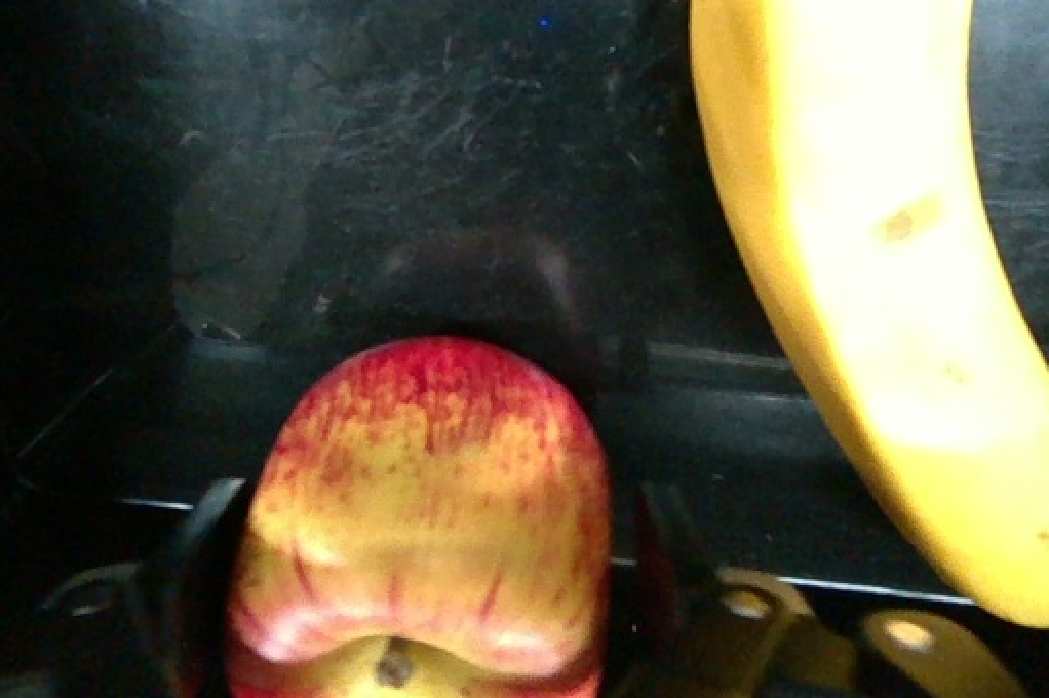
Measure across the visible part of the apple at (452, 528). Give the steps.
Actual size ≈ 6.2 cm
Edge pixels: (247, 528), (608, 528)
Size in pixels = 608 - 247 = 361 px
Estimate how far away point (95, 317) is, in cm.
18.0
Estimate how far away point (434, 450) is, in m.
0.135
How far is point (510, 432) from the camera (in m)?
0.143
